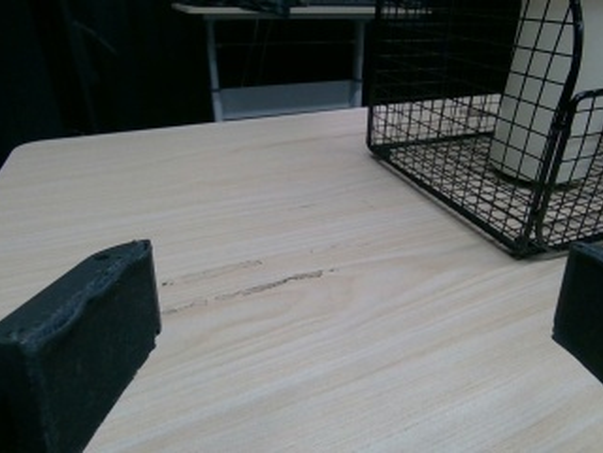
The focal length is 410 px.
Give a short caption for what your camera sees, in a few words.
Black wire basket on a wooden table
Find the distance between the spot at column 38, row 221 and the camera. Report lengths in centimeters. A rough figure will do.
32 cm.
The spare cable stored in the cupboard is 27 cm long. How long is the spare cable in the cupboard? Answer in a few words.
27 cm
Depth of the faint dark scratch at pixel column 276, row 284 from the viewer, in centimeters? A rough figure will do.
24 cm.
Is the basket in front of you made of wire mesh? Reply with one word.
Yes
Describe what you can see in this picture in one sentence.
Between two dark gripper fingers is a pale wood-grain tabletop with some dark marks, and a black wire basket holding a whitish cylindrical object stands at the right.
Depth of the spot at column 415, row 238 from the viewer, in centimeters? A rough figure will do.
27 cm.
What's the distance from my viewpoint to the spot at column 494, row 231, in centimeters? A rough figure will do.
26 cm.
